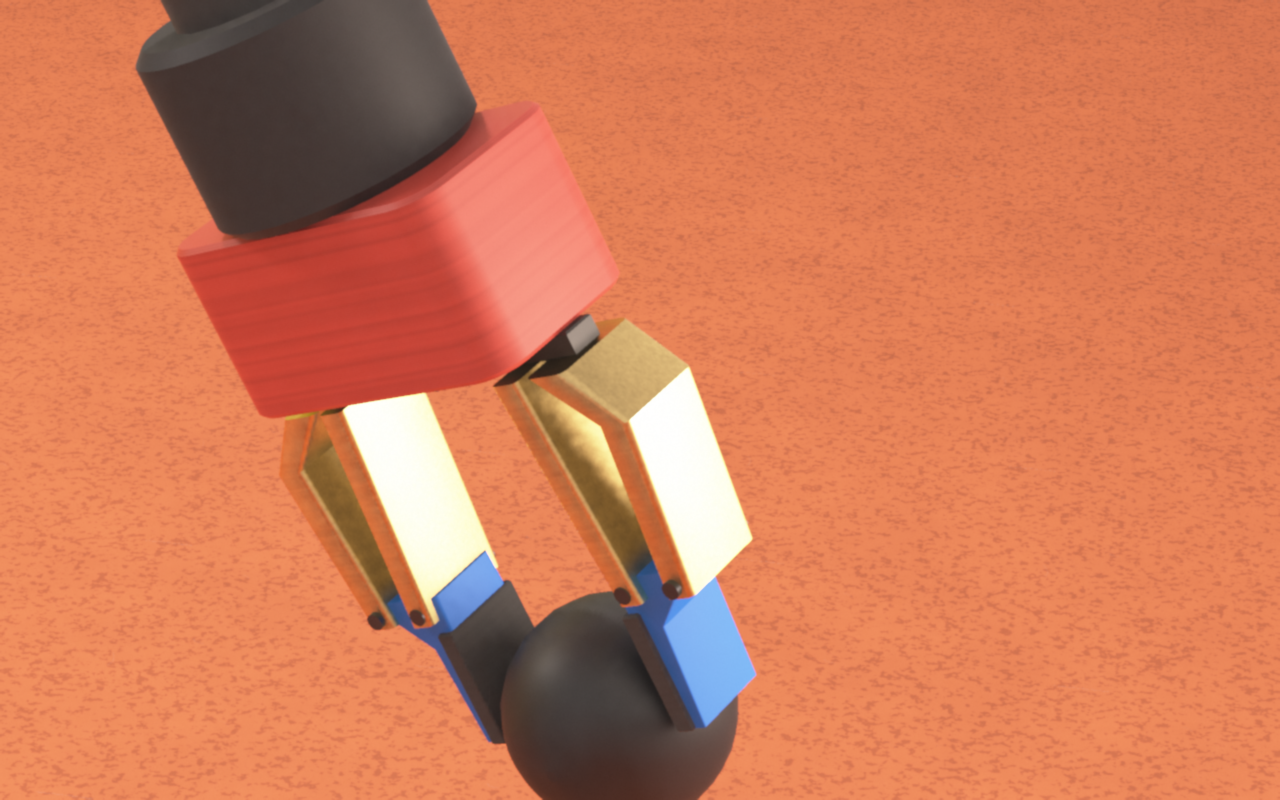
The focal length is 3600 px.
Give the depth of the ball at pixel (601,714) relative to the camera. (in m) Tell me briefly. Close to 0.83 m.
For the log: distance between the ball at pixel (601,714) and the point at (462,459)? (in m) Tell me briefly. Straight line: 0.99 m.
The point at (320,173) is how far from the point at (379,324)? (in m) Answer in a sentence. I get 0.04 m.
